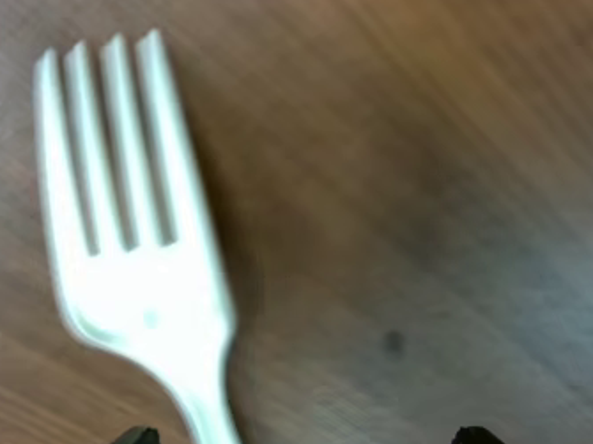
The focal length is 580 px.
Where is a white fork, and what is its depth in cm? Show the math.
Location: (146, 306)
Opposite edges: (71, 333), (227, 293)
Span in the image = √((227 − 71)² + (333 − 293)²) = 161 px
True span ≈ 3.4 cm
Distance from the camera = focal length × true span ÷ span in the image = 580 × 3.4 ÷ 161 = 12.2 cm
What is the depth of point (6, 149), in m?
0.101
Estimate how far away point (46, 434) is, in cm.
13.1
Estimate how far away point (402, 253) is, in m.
0.113
